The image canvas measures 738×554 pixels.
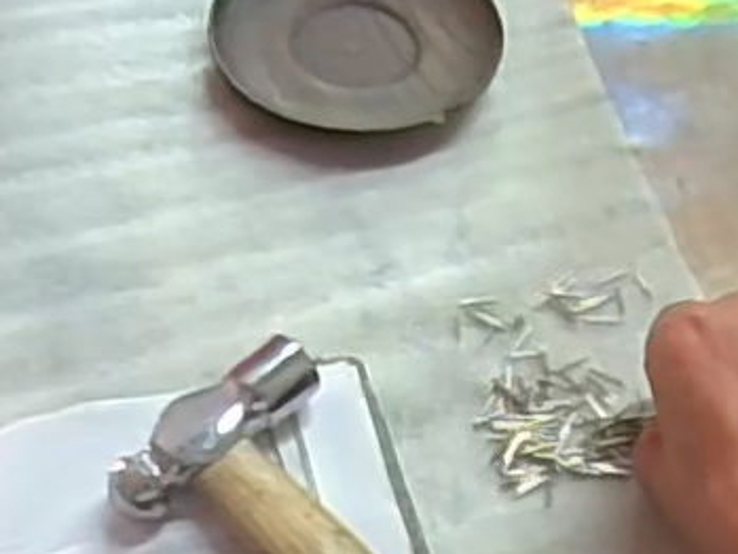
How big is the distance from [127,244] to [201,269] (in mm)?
29

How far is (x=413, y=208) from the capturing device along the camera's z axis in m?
0.480

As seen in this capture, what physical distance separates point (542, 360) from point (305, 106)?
0.470 feet

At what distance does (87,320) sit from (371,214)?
0.363 feet

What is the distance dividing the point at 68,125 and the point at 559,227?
0.616 ft

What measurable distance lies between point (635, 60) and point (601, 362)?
16.0 centimetres

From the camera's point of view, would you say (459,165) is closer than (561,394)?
No

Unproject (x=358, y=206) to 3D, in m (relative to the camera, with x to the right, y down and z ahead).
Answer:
(-0.004, -0.026, 0.478)

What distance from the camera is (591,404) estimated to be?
42.8cm

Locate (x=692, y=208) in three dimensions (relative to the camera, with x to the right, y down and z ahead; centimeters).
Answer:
(12.4, -2.6, 49.6)

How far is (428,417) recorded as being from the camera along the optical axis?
0.422m

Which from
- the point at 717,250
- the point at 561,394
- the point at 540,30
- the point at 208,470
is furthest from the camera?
the point at 540,30

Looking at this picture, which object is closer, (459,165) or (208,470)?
(208,470)

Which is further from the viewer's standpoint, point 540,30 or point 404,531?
point 540,30

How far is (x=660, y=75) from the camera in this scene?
0.538m

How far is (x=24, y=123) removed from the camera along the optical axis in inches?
19.22

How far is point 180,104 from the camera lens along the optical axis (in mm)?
504

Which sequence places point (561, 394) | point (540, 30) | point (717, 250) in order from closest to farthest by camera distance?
point (561, 394) → point (717, 250) → point (540, 30)

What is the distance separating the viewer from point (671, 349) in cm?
36.0

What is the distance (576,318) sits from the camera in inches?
17.76

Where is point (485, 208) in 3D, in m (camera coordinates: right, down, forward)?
(0.043, -0.025, 0.482)

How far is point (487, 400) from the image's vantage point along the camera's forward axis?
16.84 inches

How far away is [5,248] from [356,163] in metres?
0.134
